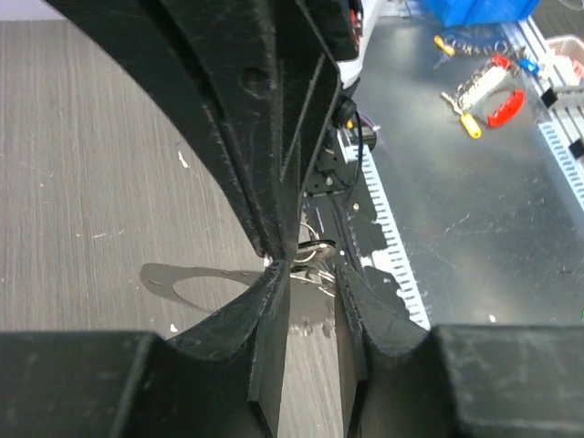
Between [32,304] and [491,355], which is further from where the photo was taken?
[32,304]

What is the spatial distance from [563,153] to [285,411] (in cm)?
63.2

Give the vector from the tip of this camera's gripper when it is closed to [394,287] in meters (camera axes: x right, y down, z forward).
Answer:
(0.133, 0.075, 0.380)

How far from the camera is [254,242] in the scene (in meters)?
0.15

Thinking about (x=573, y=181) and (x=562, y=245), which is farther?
(x=573, y=181)

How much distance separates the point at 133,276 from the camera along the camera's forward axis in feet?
1.63

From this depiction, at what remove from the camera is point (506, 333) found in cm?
3.4

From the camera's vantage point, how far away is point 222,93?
109 millimetres

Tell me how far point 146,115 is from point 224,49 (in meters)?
0.55

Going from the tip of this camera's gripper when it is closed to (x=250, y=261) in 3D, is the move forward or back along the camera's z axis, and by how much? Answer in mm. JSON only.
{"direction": "forward", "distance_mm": 374}

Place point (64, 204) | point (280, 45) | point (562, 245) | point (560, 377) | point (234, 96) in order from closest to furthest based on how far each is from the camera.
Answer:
point (560, 377) → point (234, 96) → point (280, 45) → point (64, 204) → point (562, 245)

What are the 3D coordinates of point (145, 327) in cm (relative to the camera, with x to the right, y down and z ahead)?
(-17.2, 12.8, 47.5)

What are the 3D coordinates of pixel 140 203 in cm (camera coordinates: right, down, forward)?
(-20.2, -2.1, 53.8)

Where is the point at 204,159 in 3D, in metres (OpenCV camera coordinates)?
(-0.028, -0.019, 0.130)

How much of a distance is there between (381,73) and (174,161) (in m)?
0.39

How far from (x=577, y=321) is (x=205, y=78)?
2.104 ft

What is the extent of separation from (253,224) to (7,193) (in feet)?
1.68

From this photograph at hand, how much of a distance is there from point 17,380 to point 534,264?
0.67 m

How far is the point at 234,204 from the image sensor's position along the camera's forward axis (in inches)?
5.60

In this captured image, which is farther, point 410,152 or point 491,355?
point 410,152

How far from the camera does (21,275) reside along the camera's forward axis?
1.584ft

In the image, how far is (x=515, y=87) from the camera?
71.3 centimetres

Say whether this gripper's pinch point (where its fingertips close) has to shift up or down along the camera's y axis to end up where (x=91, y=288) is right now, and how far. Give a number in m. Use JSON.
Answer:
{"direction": "down", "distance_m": 0.065}

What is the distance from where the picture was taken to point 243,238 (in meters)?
0.53

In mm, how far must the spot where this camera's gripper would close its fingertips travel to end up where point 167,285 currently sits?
390

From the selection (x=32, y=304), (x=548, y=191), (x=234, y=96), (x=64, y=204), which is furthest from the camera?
(x=548, y=191)

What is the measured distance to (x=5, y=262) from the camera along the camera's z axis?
1.596 feet
